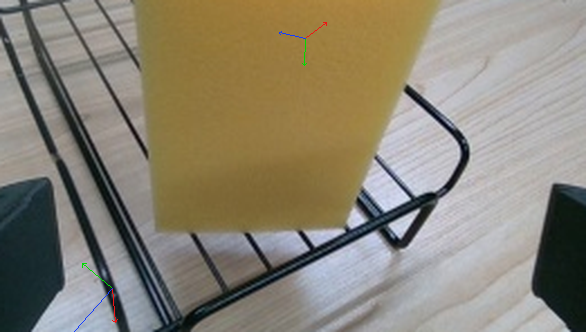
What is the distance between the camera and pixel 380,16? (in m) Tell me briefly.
I'd say 0.113 m.
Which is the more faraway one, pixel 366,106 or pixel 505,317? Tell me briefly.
Pixel 505,317 is farther.
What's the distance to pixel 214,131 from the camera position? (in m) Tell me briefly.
Approximately 0.132 m.
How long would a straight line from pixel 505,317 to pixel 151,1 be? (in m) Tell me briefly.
~0.193 m
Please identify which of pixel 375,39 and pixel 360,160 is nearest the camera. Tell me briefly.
That's pixel 375,39.
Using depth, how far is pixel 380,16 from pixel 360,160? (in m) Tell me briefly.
Approximately 0.051 m.
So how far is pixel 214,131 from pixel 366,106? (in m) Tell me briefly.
Best guess: 0.042 m.
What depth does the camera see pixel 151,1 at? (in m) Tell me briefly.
Around 0.100 m.
